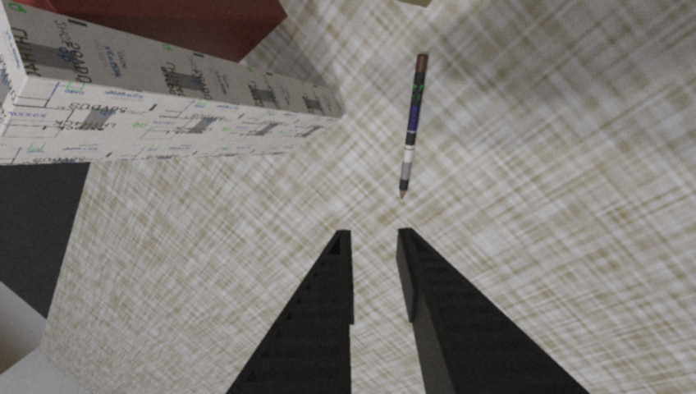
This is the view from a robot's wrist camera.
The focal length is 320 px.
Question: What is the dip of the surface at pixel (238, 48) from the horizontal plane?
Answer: ~90 deg

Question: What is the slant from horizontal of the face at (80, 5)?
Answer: ~90 deg

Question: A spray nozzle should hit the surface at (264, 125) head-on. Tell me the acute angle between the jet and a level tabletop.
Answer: ~20 deg

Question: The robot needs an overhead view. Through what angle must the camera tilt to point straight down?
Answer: ~34 deg

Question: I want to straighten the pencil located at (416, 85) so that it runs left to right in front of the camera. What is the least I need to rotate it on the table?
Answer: ~87 deg

